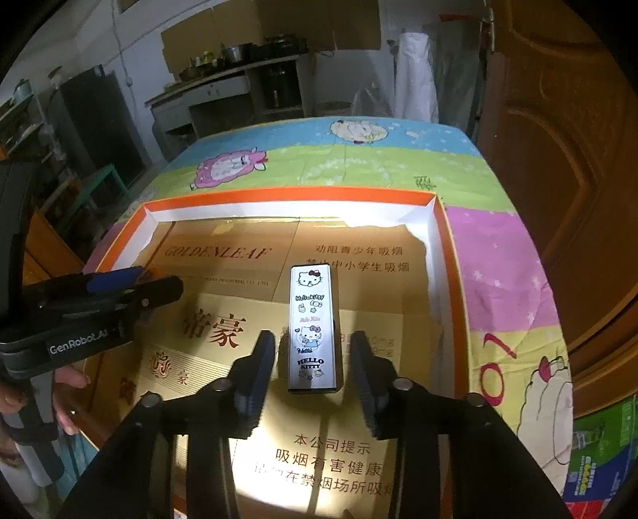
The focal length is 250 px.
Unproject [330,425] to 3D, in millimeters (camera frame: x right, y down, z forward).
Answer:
(8, 80, 112)

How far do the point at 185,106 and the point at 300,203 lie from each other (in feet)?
5.795

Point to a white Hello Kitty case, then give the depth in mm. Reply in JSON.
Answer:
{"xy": [313, 319], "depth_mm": 136}

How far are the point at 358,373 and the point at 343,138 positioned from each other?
1.052 feet

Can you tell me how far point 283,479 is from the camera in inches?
3.81

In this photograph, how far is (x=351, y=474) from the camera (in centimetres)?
9.5

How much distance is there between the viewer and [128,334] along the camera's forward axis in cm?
9.8

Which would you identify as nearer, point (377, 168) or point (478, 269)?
point (478, 269)

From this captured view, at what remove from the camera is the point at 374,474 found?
9.3cm

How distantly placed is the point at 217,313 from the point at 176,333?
3.5 cm

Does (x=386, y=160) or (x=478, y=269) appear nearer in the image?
(x=478, y=269)

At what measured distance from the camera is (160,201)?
220mm

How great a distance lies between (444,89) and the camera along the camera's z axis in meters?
0.959

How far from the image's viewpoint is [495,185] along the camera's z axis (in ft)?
0.736

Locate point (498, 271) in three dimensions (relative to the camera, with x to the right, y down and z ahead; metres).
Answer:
(0.147, -0.001, 0.156)

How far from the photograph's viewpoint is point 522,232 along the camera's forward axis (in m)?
0.177

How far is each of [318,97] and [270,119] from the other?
470 mm

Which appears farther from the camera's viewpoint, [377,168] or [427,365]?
[377,168]
